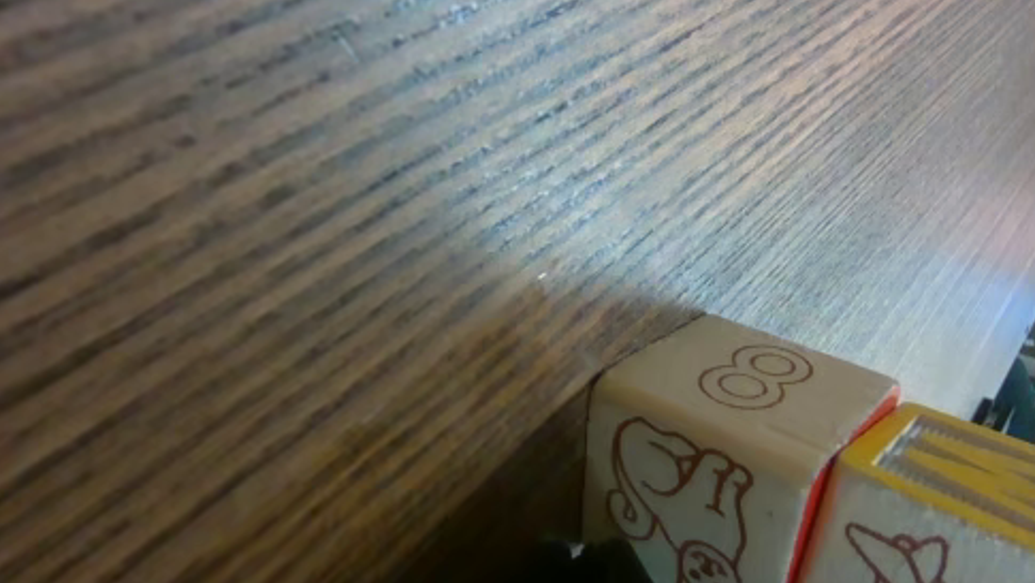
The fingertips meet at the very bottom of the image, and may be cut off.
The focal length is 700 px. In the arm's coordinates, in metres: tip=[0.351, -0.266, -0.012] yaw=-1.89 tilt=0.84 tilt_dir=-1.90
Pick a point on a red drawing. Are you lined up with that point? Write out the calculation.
Red drawing: at (681, 483)
Spot straight below the gripper: (558, 558)
Offset right in the image ≈ 0.007 m
Offset up in the image ≈ 0.016 m
Image right, in the arm's axes = (cos(yaw), sin(yaw)) = (cos(-1.89), sin(-1.89)) = (-0.314, -0.949)
Image up, in the arm's axes = (-sin(yaw), cos(yaw)) = (0.949, -0.314)
Move = offset right × image right + offset up × image up = 0.007 × (-0.314, -0.949) + 0.016 × (0.949, -0.314) = (0.013, -0.012) m
Target = tip + move = (0.351, -0.266) + (0.013, -0.012) = (0.364, -0.278) m
Distance to move = √(0.013² + (-0.012)²) = 0.018 m
Lined up (within 0.02 m)? 0.018 < 0.02, so yes
